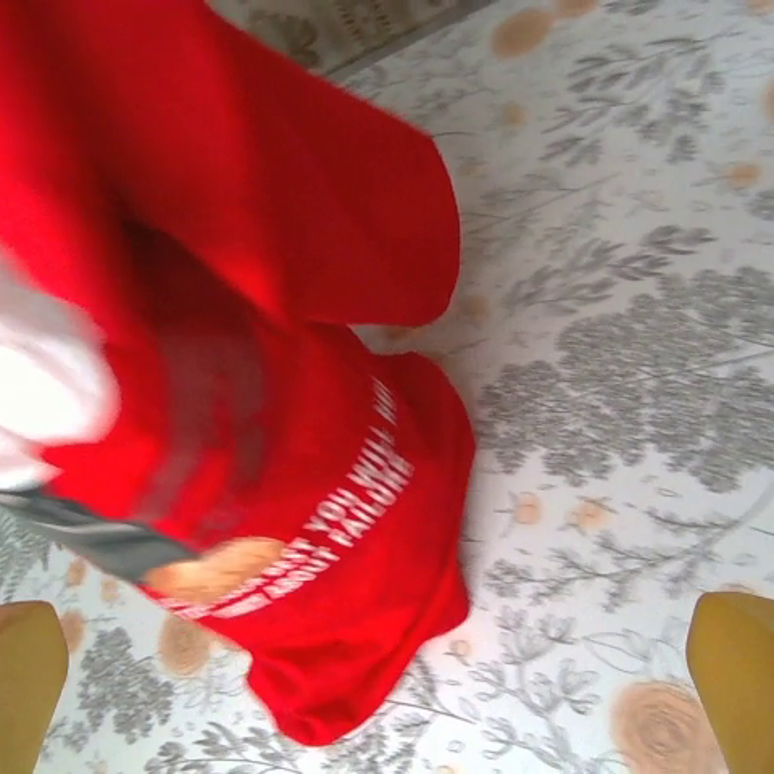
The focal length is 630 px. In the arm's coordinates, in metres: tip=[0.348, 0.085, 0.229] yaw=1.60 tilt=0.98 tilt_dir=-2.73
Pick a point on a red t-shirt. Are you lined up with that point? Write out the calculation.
Red t-shirt: pixel (316, 532)
Where the gripper would land if lowered straight down: (621, 658)
Gap right in the picture ≈ -0.083 m
Gap up in the picture ≈ 0.043 m
Picture right, in the arm's axes = (cos(yaw), sin(yaw)) = (cos(1.60), sin(1.60)) = (-0.029, 1.000)
Picture up, in the arm's axes = (-sin(yaw), cos(yaw)) = (-1.000, -0.029)
Move = gap right · picture right + gap up · picture up = -0.083 · (-0.029, 1.000) + 0.043 · (-1.000, -0.029) = (-0.041, -0.084) m
New position = tip + move = (0.348, 0.085) + (-0.041, -0.084) = (0.307, 0.001) m
Length of the move = √((-0.041)² + (-0.084)²) = 0.093 m
Lined up (within 0.02 m)? 0.093 ≥ 0.02, so no
